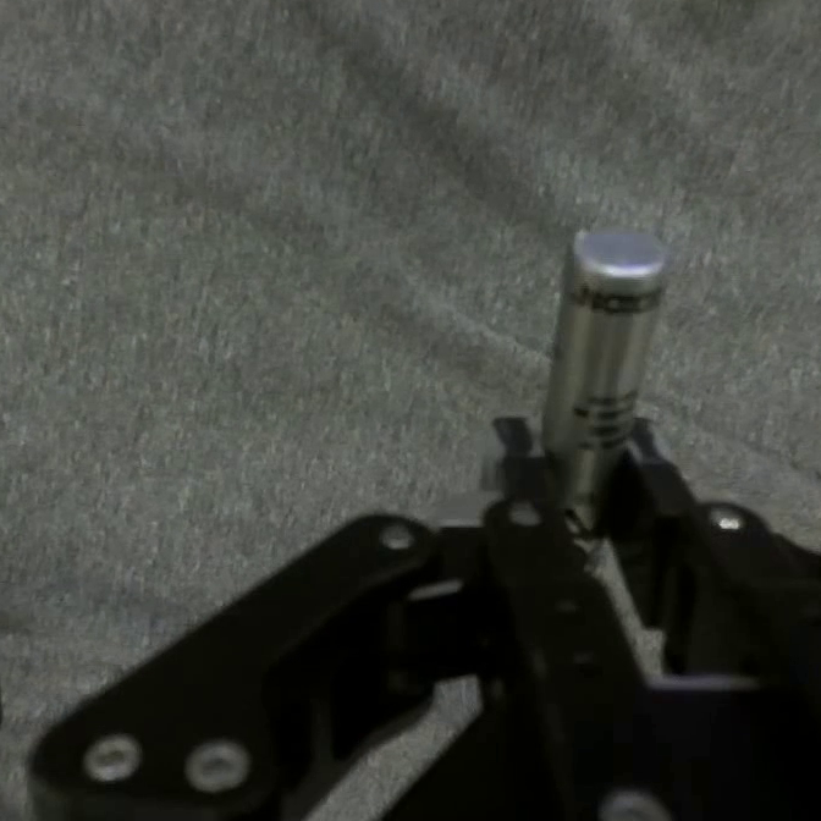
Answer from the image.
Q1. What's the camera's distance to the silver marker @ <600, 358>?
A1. 14.3 centimeters

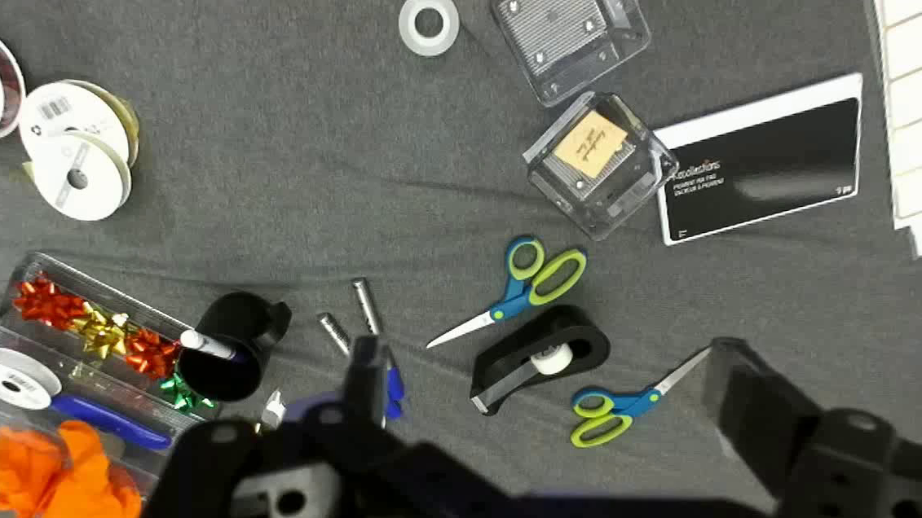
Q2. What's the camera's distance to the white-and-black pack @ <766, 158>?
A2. 60.4 centimeters

